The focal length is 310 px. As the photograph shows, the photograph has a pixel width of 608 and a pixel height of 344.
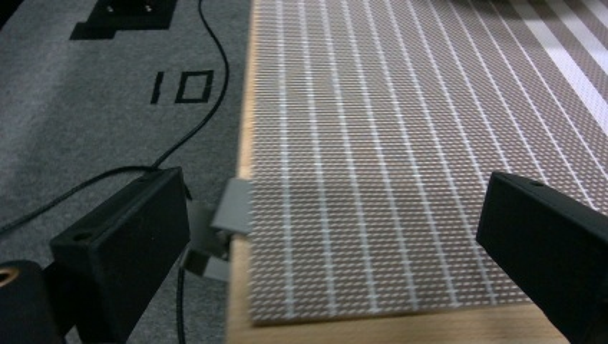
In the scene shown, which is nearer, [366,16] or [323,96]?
[323,96]

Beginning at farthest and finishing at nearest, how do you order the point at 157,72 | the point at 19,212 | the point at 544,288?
the point at 157,72, the point at 19,212, the point at 544,288

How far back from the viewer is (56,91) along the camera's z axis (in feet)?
3.193

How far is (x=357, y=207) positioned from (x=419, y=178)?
2.8 centimetres

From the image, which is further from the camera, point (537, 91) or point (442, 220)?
point (537, 91)

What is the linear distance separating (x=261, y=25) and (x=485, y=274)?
157 mm

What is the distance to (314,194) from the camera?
0.117 m

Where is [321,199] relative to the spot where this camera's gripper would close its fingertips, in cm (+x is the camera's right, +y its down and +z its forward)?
(-0.3, 0.3, 0.2)

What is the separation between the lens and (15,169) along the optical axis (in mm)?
823

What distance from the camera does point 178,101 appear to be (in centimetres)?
95.5

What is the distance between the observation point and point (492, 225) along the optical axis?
8.8cm

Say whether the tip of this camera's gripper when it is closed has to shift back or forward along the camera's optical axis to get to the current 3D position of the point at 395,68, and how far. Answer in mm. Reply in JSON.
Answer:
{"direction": "forward", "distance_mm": 40}

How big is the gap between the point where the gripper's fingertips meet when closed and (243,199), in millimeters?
32

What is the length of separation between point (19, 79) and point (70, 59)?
160mm

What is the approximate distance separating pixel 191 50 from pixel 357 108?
110.0cm

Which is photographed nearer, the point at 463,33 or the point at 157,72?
the point at 463,33

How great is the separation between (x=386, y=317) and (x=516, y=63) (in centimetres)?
14.5

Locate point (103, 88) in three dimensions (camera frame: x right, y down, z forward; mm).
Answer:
(-635, -268, 980)

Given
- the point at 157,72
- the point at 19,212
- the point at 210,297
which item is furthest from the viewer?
the point at 157,72

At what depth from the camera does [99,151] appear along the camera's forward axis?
855 mm

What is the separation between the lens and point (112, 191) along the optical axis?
791 millimetres

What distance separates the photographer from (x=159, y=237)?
0.078 metres

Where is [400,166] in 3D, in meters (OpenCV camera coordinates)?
(0.038, -0.002, 0.123)

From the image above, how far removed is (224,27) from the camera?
115.5 cm

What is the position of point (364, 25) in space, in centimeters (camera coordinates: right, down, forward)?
(3.4, -8.2, 17.2)

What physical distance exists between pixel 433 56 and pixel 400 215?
94 millimetres

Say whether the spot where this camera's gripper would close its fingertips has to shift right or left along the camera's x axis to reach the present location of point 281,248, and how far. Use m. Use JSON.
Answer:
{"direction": "left", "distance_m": 0.017}
